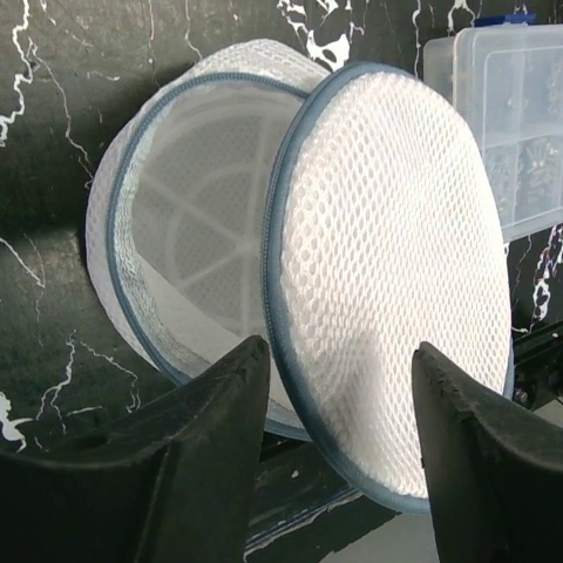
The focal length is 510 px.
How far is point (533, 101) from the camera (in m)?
0.321
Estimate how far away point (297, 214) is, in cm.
13.3
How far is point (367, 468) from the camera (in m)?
0.148
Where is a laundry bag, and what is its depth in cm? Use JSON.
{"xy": [294, 223], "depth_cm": 13.3}
